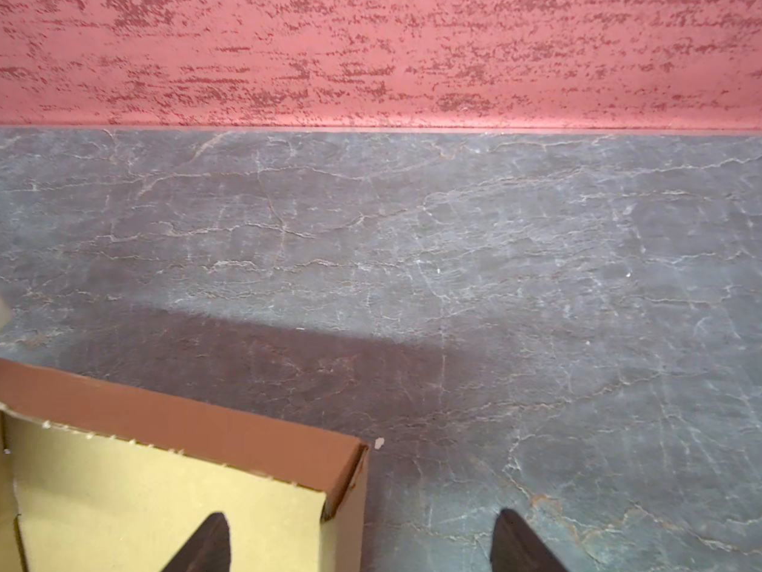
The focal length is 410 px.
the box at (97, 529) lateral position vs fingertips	left 13.4 cm
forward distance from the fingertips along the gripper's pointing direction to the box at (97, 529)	8.2 cm
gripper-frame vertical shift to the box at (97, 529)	down 10.9 cm
